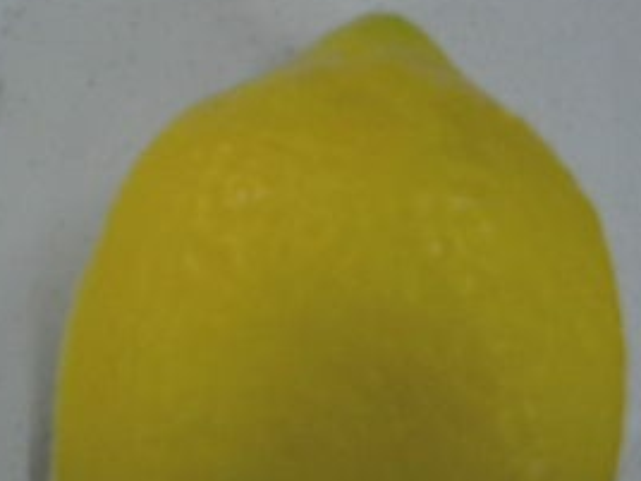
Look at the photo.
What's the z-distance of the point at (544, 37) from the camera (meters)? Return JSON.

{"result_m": 0.165}

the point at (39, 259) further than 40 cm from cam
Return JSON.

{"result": false}

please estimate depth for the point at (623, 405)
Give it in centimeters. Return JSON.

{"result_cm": 12.4}

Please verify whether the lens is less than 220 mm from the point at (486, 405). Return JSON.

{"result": true}

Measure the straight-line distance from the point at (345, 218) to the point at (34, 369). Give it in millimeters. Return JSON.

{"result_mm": 64}

